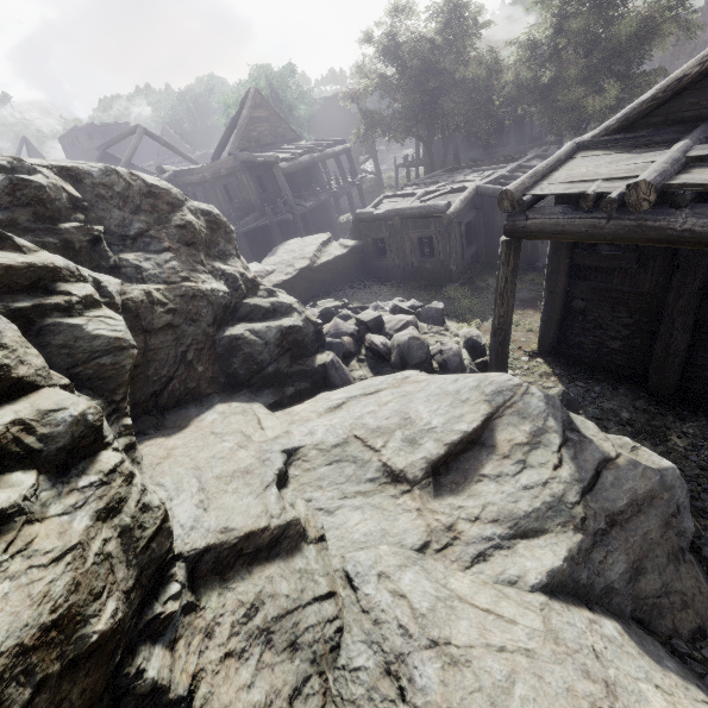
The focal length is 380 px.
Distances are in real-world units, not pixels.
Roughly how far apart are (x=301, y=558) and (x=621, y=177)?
24.1 ft

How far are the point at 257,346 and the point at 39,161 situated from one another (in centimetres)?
448

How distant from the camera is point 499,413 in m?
6.10

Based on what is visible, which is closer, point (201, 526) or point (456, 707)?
point (456, 707)

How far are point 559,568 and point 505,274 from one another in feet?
17.6

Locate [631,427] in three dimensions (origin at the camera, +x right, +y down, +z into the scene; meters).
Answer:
(5.55, 1.48, 7.45)

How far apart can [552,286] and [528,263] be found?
6.82 m

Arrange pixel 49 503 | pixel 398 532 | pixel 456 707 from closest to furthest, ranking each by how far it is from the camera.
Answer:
pixel 49 503, pixel 456 707, pixel 398 532

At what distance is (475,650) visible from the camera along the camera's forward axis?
11.4ft

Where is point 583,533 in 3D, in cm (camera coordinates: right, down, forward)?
(300, 235, 487)

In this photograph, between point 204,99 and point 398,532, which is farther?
point 204,99

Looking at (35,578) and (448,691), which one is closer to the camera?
(35,578)

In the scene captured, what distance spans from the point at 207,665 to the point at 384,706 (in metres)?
1.60

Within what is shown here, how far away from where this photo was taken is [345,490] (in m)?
5.44

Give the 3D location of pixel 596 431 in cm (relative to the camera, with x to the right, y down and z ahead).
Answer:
(388, 124, 596)

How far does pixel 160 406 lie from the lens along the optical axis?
6.27m

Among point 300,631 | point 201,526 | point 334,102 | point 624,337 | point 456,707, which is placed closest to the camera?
point 456,707

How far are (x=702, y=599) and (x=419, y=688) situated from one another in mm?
4104

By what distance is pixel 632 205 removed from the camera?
18.2ft

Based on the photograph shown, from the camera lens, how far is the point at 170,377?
6.46 metres

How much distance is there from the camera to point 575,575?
15.1 ft

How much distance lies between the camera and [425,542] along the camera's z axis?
4711mm

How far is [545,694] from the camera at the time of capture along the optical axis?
3223 mm
